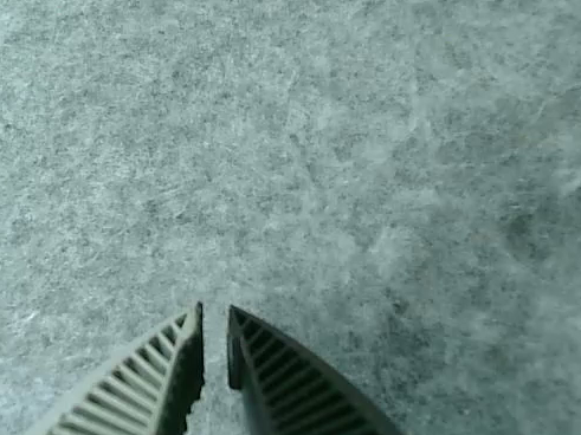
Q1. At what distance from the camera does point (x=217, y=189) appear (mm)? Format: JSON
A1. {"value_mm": 183}

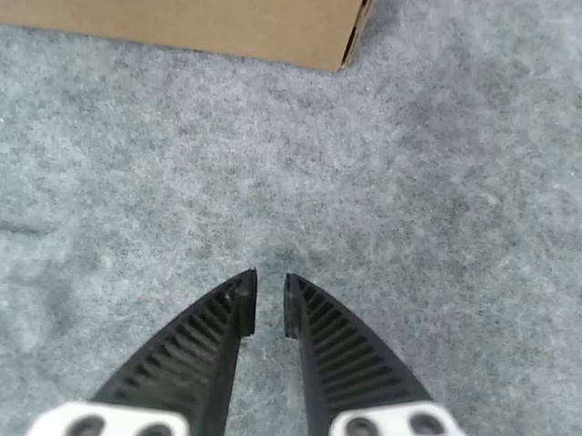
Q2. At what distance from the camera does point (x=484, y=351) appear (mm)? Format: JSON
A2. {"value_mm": 142}

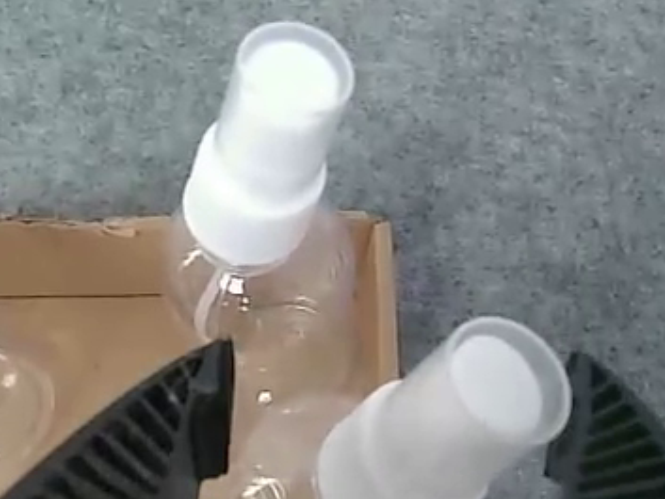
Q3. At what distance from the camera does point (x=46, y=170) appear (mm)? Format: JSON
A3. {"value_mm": 323}

